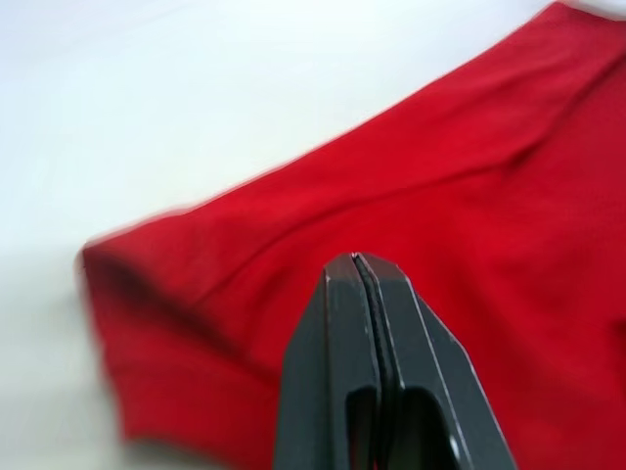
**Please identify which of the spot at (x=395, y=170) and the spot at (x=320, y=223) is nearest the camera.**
Between the spot at (x=395, y=170) and the spot at (x=320, y=223), the one closer to the camera is the spot at (x=320, y=223).

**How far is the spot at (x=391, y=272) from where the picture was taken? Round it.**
In camera coordinates, the spot at (x=391, y=272) has a depth of 8 cm.

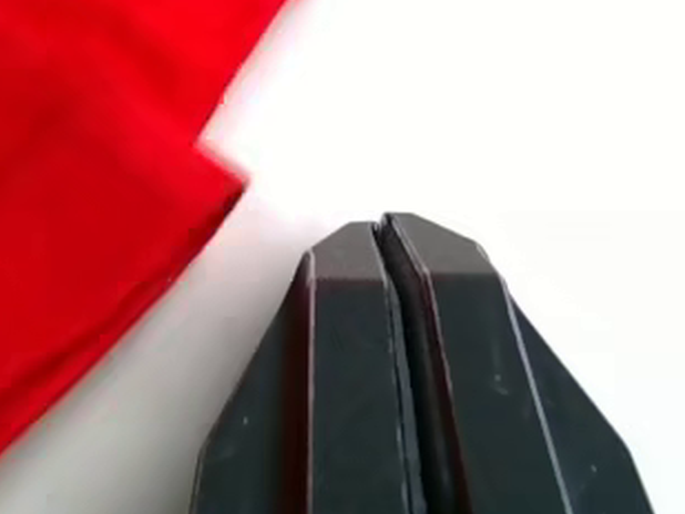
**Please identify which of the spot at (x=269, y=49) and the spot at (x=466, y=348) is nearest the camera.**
Between the spot at (x=269, y=49) and the spot at (x=466, y=348), the one closer to the camera is the spot at (x=466, y=348).

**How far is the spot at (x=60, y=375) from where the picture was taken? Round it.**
In camera coordinates, the spot at (x=60, y=375) has a depth of 8 cm.

